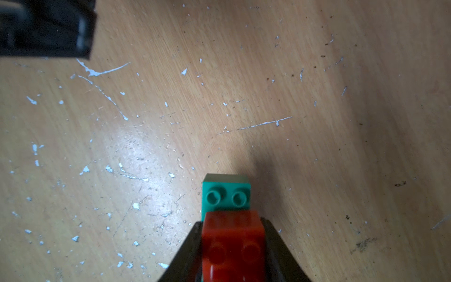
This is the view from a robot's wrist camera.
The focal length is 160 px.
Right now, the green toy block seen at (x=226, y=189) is 23 millimeters from the gripper tips.
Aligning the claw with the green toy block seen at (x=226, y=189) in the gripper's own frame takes 1 millimeter to the left and 20 millimeters up.
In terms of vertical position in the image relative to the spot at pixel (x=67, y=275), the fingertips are further up.
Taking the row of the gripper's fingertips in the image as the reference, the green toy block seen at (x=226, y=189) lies above it.
